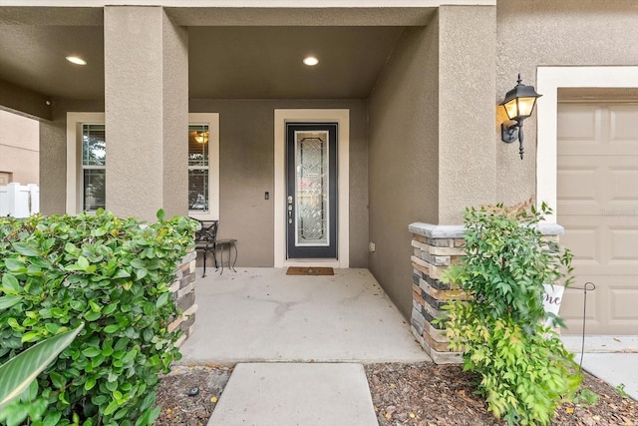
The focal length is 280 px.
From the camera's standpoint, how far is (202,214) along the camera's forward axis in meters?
4.34

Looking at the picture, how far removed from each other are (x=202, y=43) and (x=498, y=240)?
3040mm

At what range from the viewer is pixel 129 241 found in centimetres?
109

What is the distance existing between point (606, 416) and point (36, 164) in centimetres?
1333

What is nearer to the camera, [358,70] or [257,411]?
[257,411]

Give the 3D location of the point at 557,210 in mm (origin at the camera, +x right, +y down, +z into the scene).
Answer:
(1935, -24, 2297)

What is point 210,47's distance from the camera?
112 inches

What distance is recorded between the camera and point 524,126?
2.18 meters

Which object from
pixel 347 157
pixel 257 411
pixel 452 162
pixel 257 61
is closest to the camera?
pixel 257 411

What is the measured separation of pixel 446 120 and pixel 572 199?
1337mm

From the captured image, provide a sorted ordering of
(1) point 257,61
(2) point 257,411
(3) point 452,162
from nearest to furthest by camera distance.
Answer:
(2) point 257,411 < (3) point 452,162 < (1) point 257,61

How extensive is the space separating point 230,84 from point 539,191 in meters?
3.62

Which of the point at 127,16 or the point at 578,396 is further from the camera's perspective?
the point at 127,16

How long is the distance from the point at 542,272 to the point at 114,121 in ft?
9.05

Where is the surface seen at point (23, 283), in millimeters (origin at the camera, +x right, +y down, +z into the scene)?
(-1031, 247, 988)

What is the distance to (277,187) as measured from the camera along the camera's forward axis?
4.34 meters

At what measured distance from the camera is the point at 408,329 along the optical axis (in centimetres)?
227

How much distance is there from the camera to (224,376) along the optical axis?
1.76 metres

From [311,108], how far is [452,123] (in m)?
2.74

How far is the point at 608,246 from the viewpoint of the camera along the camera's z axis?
230 cm

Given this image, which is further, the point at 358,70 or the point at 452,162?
the point at 358,70

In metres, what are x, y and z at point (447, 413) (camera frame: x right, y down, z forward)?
(0.66, 1.03, 1.46)

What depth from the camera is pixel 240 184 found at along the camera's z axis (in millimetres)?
4363
